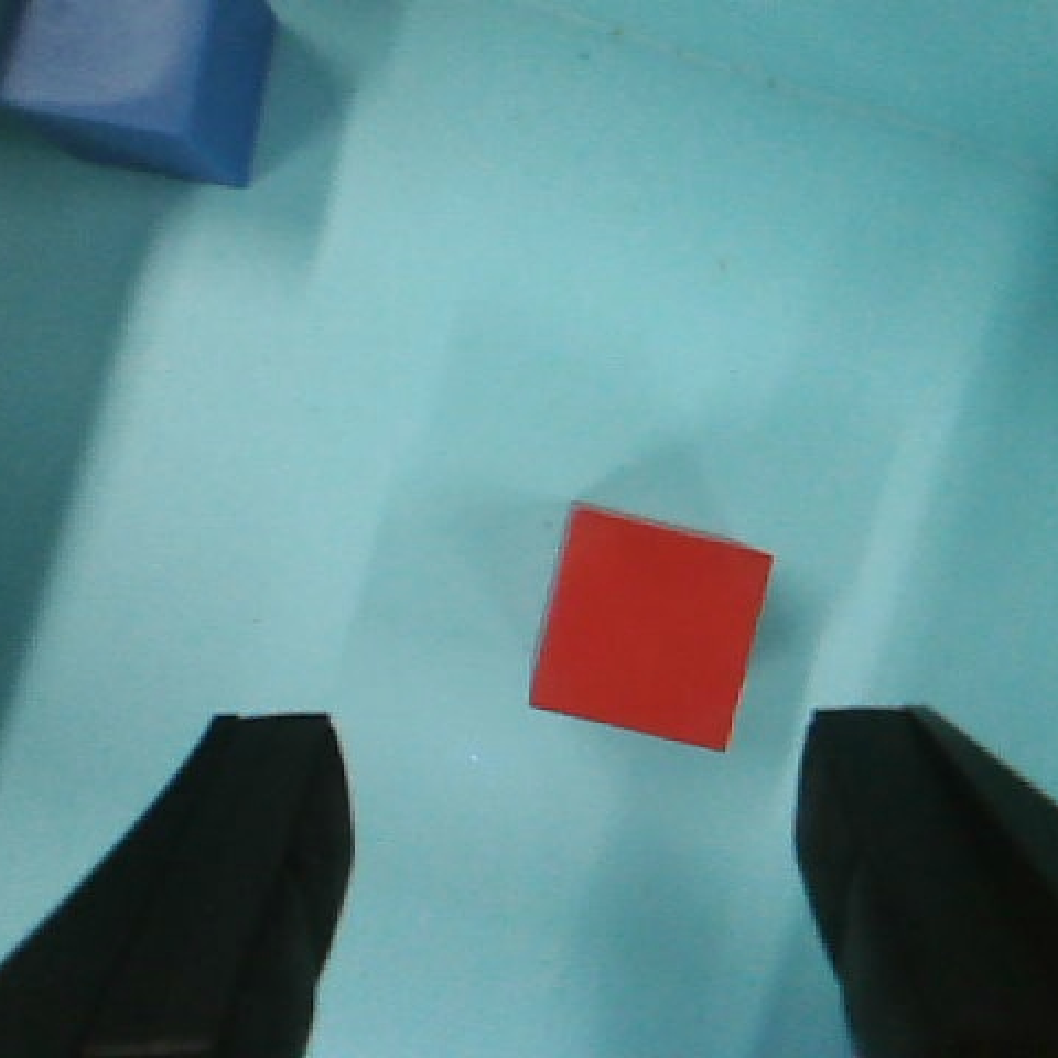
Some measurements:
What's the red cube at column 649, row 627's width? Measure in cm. Something like 3 cm.
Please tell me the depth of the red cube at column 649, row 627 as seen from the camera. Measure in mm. 182 mm.
